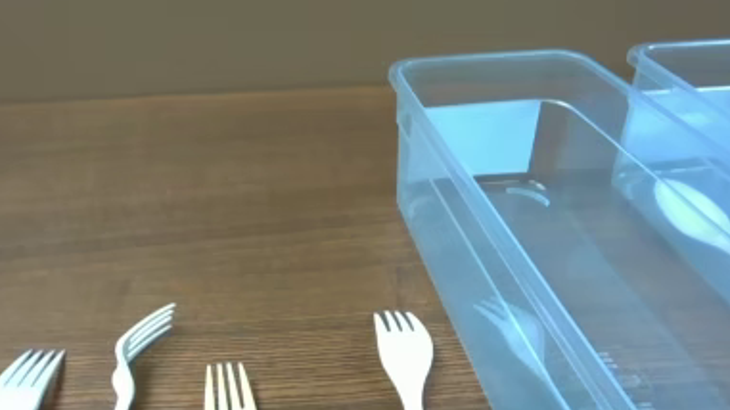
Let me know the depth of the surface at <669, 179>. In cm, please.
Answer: 38.7 cm
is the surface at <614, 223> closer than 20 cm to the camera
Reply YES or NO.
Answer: NO
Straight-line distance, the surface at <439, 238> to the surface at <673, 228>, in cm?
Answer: 16.3 cm
